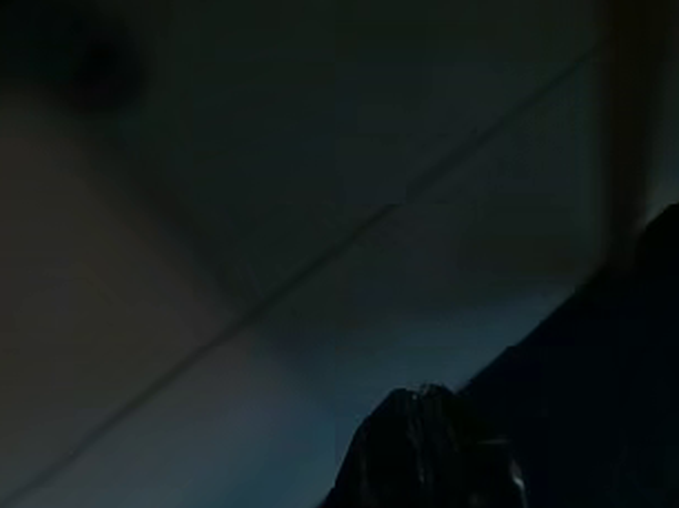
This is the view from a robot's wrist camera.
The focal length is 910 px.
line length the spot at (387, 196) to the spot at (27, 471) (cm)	46.4
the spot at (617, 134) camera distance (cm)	72.3
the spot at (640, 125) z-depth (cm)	71.5
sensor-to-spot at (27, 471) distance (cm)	87.2
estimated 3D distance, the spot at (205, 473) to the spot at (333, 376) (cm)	15.6
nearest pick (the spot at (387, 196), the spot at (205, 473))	spot at (205, 473)
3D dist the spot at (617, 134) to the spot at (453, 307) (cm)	27.1
